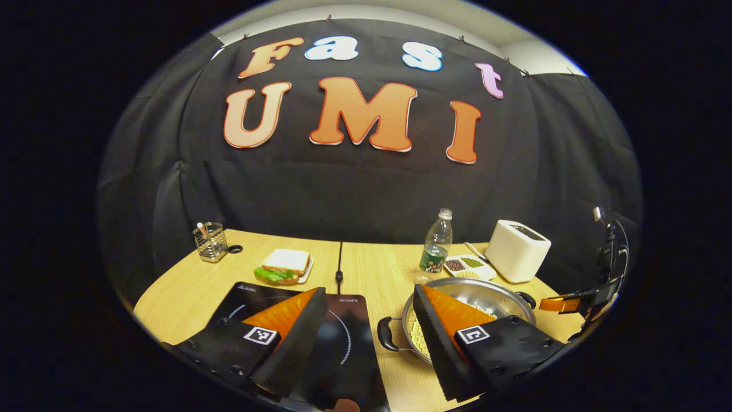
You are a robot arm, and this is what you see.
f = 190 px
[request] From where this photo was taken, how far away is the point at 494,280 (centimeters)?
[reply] Roughly 38.7 centimeters.
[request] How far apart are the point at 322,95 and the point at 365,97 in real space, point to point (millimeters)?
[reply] 166 millimeters or so.
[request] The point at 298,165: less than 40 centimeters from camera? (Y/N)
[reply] N
